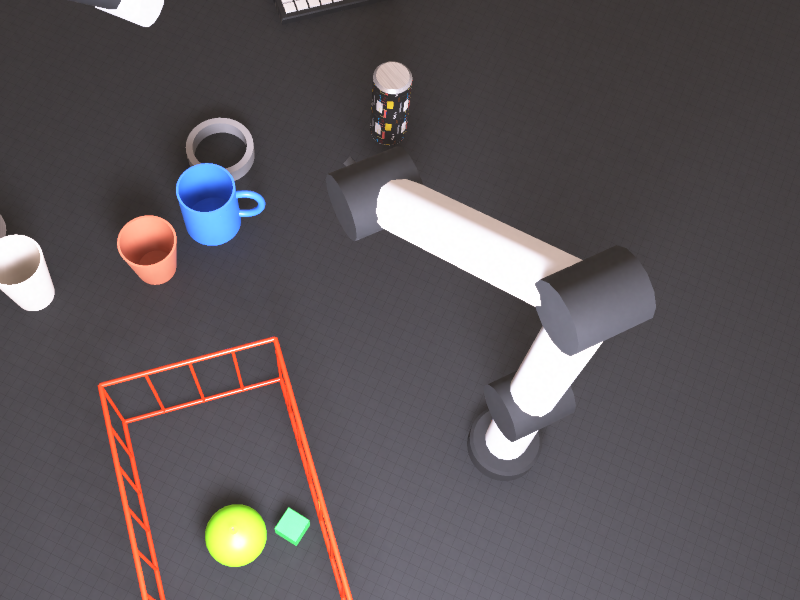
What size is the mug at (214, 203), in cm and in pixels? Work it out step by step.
Real size ≈ 10.4 cm
Edges: (186, 171), (238, 229)
Size in pixels = √((238 - 186)² + (229 - 171)²) = 78 px
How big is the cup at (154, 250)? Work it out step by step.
Real size ≈ 8.7 cm
Edges: (129, 221), (174, 272)
Size in pixels = √((174 - 129)² + (272 - 221)²) = 68 px
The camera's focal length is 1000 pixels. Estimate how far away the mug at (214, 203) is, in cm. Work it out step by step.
Distance from the camera = focal length · real size / size in pixels = 1000 · 10.4 / 78 = 133.3 cm
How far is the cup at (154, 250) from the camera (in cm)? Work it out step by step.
Distance from the camera = focal length · real size / size in pixels = 1000 · 8.7 / 68 = 127.9 cm
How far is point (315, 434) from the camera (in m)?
1.27
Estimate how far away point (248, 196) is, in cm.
132.1
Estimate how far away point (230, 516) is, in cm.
116.3
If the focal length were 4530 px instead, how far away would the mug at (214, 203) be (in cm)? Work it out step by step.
Distance from the camera = focal length · real size / size in pixels = 4530 · 10.4 / 78 = 604.0 cm
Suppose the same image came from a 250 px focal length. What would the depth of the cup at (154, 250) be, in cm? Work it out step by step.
Distance from the camera = focal length · real size / size in pixels = 250 · 8.7 / 68 = 32.0 cm
